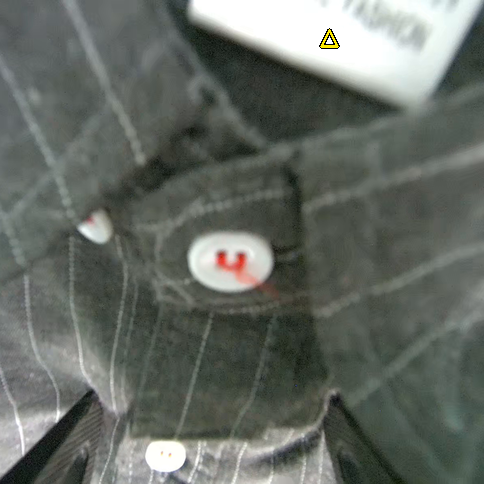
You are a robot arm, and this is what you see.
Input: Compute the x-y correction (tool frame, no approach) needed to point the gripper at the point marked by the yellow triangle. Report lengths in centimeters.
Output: Right: 2.2 cm / up: 9.7 cm
